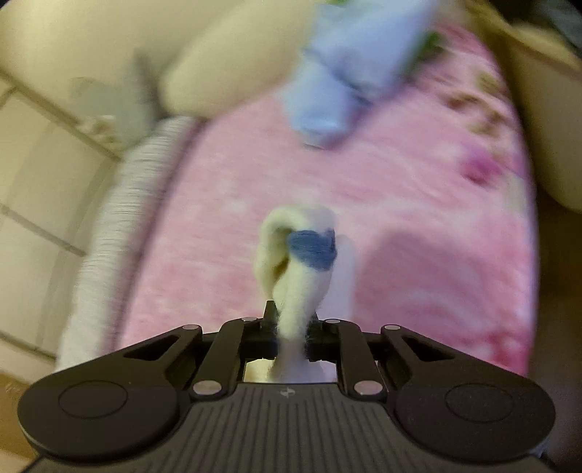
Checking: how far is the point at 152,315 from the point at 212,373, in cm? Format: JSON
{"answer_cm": 63.2}
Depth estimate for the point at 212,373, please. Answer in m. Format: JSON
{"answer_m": 0.062}
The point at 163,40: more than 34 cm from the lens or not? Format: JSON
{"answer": true}
